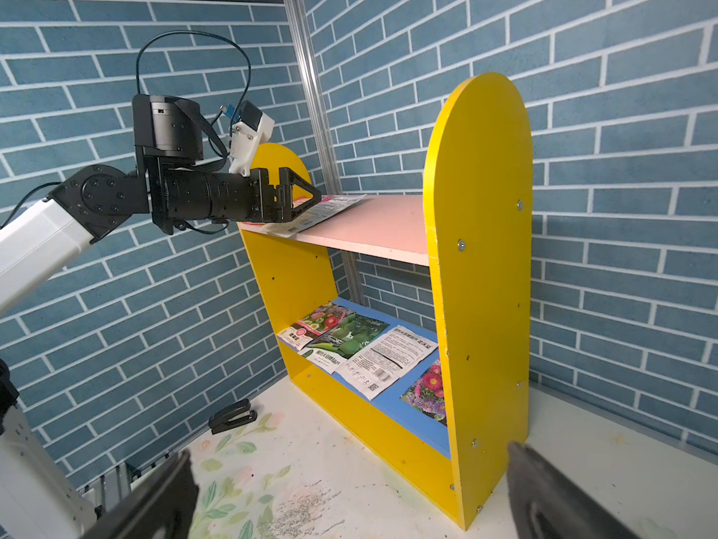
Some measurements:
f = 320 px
estimated depth of pixel (400, 56) ... 66 cm
camera proximity pixel (641, 26) vs pixel (51, 12) ... pixel (641, 26)
pixel (329, 64) vs pixel (470, 48) depth delta ... 25 cm
pixel (435, 155) range from camera ... 28 cm
pixel (573, 269) depth value ... 57 cm
